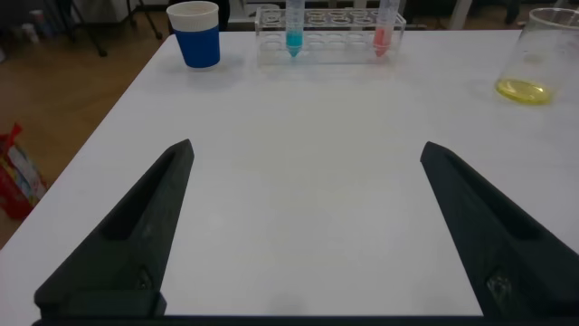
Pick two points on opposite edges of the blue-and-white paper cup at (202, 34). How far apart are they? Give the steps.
True span ≈ 6.4 cm
Endpoints: (175, 35), (218, 34)
Span in pixels = √((218 - 175)² + (35 - 34)²) = 43 px
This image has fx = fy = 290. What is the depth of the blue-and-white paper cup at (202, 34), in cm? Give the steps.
Depth = focal length × true span / span in pixels = 290 × 6.4 / 43 = 43.2 cm
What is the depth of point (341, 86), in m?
0.452
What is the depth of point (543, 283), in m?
0.072
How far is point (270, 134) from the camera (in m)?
0.364
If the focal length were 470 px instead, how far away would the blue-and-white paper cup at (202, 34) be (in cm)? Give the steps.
Depth = focal length × true span / span in pixels = 470 × 6.4 / 43 = 70.0 cm
